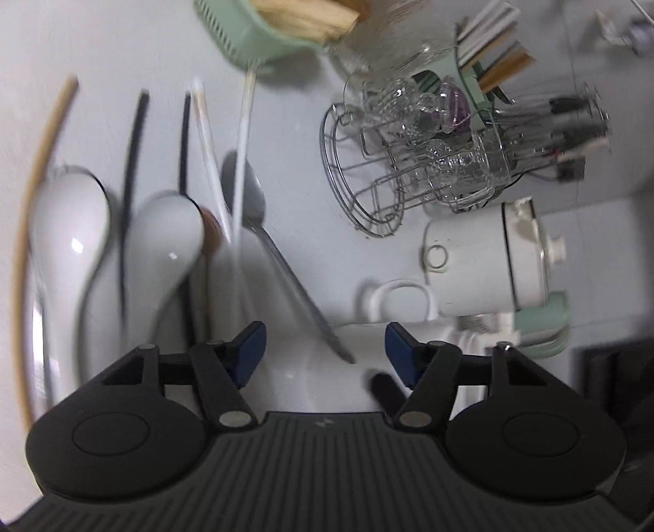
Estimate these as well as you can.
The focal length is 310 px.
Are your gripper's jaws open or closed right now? They are open.
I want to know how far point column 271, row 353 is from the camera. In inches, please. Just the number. 8.1
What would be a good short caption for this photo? A robot gripper reaches toward spoons, sticks and other kitchenware on a pale surface.
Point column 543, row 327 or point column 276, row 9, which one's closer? point column 276, row 9
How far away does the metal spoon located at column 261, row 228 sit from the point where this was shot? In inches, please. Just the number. 8.6
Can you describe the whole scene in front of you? A pale surface holds a row of long utensils, including large white spoons, a metal spoon and several thin sticks. Nearby are a wire rack holding glassy items and utensils, a white lidded container with a clasp, a white cup or mug, and a green basket with light brown items in it. Your black gripper with blue tips reaches in from the near edge of the view.
